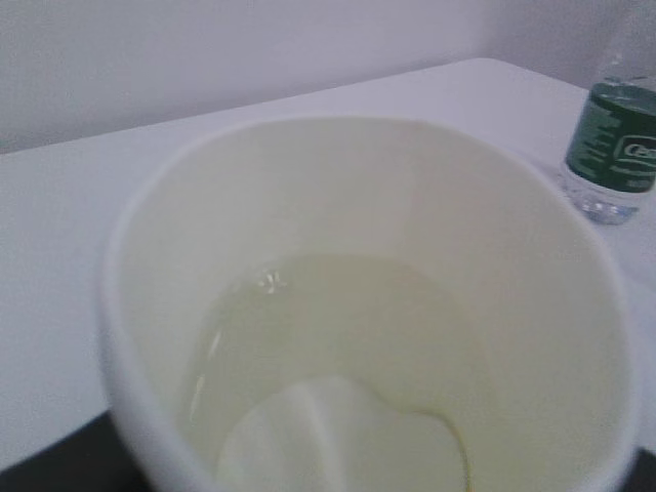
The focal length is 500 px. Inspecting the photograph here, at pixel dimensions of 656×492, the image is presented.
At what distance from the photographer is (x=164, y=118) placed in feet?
1.508

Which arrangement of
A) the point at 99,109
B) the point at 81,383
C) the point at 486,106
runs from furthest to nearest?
the point at 486,106
the point at 99,109
the point at 81,383

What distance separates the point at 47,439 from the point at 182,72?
0.337m

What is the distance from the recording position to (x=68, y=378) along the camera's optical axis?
0.692 feet

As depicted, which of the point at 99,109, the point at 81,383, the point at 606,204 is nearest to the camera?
the point at 81,383

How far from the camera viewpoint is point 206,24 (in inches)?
17.08

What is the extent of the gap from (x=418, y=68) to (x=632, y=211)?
0.348 meters

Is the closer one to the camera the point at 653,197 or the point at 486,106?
the point at 653,197

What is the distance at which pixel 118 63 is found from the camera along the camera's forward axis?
1.341 ft

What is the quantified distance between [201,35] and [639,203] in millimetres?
363

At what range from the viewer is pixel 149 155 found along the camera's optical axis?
0.375 metres

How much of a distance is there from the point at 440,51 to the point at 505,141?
234 mm

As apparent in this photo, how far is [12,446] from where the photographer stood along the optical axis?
0.185 metres

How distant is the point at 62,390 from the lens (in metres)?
0.206

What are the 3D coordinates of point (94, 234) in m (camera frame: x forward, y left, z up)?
(0.292, 0.134, -0.003)

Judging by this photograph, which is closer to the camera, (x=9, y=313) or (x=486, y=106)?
(x=9, y=313)

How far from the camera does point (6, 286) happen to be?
25.2 cm

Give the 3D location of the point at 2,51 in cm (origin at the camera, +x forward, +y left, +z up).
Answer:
(35.7, 22.9, 12.5)

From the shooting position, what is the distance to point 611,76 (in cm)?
31.1

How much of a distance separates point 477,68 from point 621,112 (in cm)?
34.0

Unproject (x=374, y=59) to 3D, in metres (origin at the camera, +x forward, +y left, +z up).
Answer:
(0.573, -0.053, 0.192)

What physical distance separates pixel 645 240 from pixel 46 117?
1.454 feet
